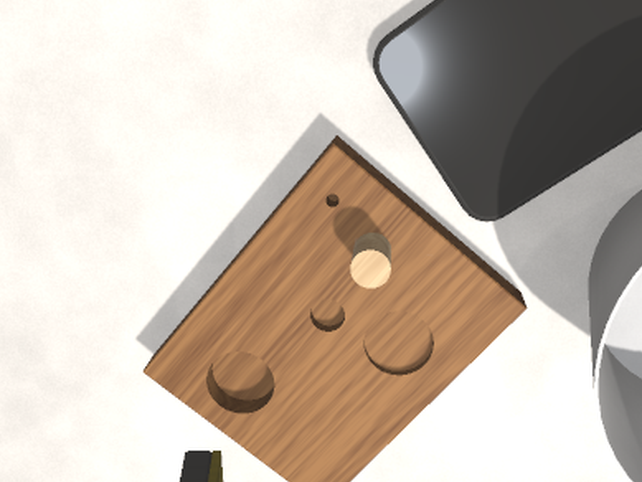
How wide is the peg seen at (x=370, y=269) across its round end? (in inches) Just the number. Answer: 0.5
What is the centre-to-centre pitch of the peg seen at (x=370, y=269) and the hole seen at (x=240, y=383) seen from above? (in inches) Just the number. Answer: 2.7
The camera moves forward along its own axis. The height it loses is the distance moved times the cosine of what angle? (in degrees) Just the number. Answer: 17
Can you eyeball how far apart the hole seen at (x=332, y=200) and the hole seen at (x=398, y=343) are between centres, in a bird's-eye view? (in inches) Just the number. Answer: 2.1
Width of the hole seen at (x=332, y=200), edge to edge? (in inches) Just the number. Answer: 0.2
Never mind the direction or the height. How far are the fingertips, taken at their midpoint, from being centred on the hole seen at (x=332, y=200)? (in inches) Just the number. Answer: 1.2
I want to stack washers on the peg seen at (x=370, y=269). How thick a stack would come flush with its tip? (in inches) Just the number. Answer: 0.8
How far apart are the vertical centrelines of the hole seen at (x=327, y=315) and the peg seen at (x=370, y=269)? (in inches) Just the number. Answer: 1.1
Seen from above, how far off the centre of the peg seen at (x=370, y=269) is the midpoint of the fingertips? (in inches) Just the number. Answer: 0.8
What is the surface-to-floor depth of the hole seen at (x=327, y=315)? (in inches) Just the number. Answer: 0.2
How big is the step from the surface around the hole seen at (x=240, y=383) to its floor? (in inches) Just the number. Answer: 0.4
